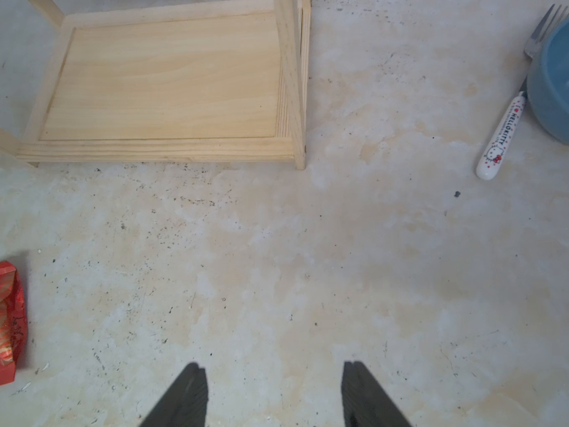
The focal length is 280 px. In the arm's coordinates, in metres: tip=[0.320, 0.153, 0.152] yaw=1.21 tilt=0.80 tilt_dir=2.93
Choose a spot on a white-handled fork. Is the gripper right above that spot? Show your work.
White-handled fork: pixel (502, 134)
Where the gripper would land: (304, 334)
Gap right in the image ≈ 0.173 m
Gap up in the image ≈ 0.151 m
Image right, in the arm's axes = (cos(yaw), sin(yaw)) = (cos(1.21), sin(1.21)) = (0.353, 0.936)
Image up, in the arm's axes = (-sin(yaw), cos(yaw)) = (-0.936, 0.353)
Move = gap right × image right + gap up × image up = 0.173 × (0.353, 0.936) + 0.151 × (-0.936, 0.353) = (-0.080, 0.215) m
Target = tip + move = (0.320, 0.153) + (-0.080, 0.215) = (0.240, 0.368) m
Distance to move = √((-0.080)² + 0.215²) = 0.229 m
Lined up (within 0.02 m)? 0.229 ≥ 0.02, so no
